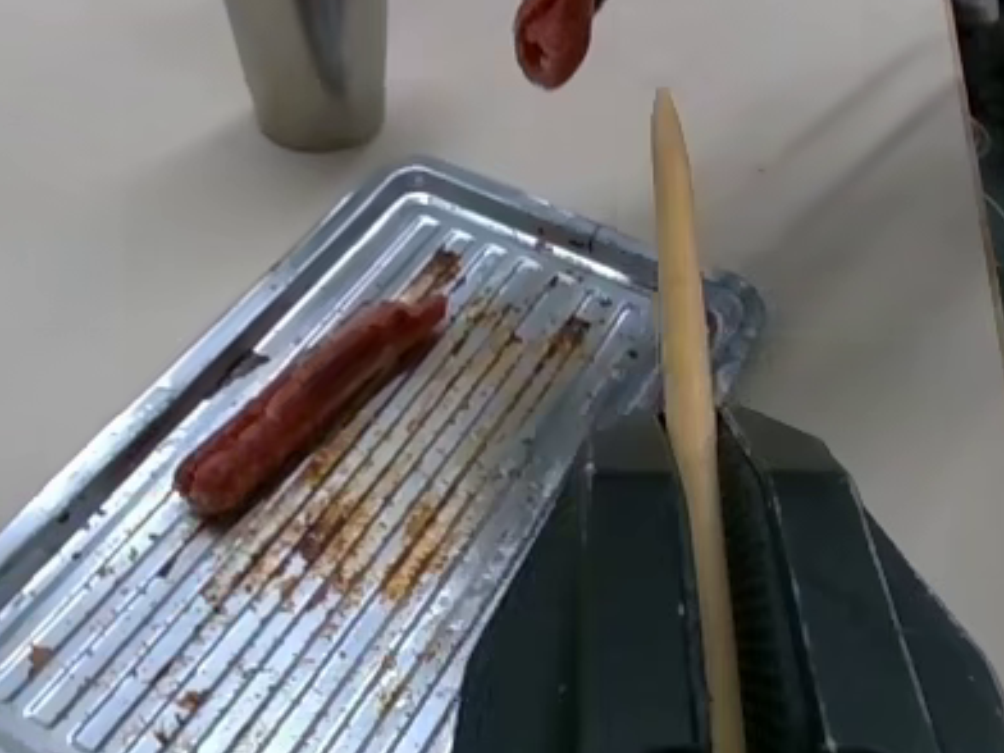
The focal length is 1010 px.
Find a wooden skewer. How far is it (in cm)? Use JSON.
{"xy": [687, 405], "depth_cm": 9.6}
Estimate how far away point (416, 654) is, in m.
0.242
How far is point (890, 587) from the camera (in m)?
0.068
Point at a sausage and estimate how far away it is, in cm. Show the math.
Position in the image: (290, 413)
Edge pixels: (289, 370), (331, 418)
Size in the image = √((331 - 289)² + (418 - 370)²) = 64 px
True size ≈ 1.7 cm
Depth = focal length × true size / size in the image = 1010 × 1.7 / 64 = 26.8 cm
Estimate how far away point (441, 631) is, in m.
0.246
